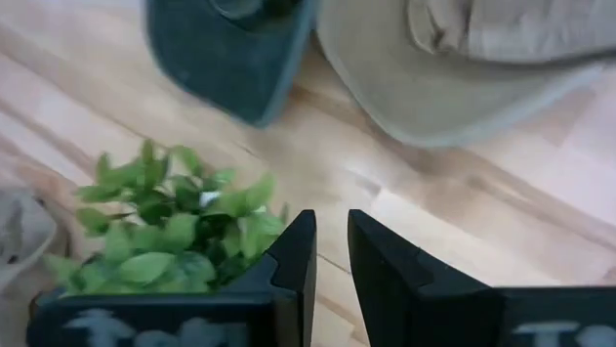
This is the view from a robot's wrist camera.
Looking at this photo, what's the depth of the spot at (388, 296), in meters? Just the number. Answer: 0.070
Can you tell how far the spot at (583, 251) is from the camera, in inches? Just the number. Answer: 9.3
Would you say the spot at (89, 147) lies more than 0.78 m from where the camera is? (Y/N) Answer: N
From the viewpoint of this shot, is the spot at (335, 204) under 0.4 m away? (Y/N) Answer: Y
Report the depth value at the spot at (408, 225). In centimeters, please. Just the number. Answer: 27.3
